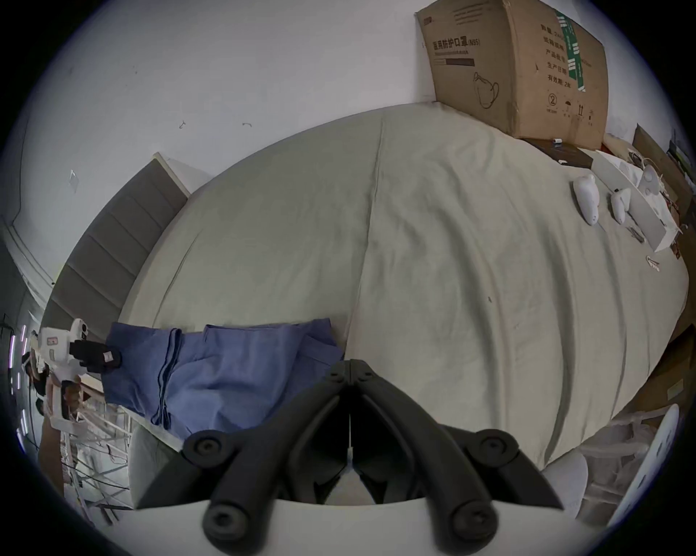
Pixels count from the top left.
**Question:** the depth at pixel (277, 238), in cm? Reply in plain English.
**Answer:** The distance from the camera to pixel (277, 238) is 32.2 cm.

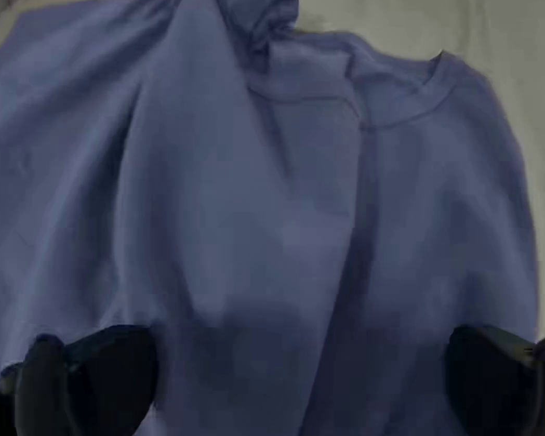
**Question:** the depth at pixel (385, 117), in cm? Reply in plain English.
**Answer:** The distance from the camera to pixel (385, 117) is 17.5 cm.

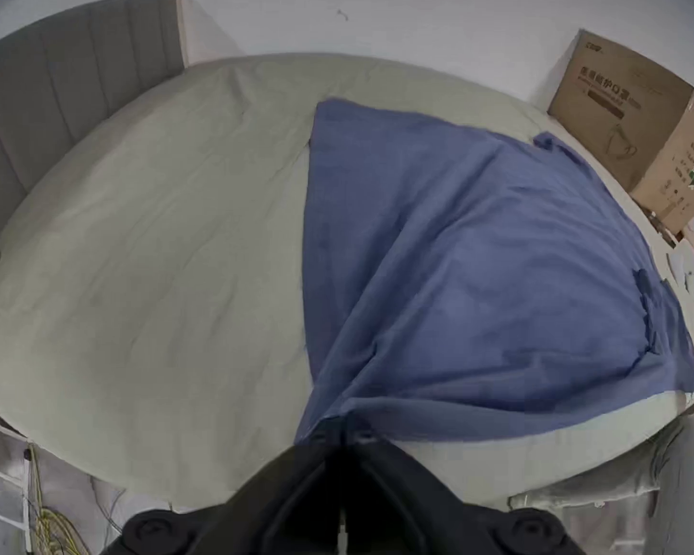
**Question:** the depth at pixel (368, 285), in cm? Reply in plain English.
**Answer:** The distance from the camera to pixel (368, 285) is 19.0 cm.

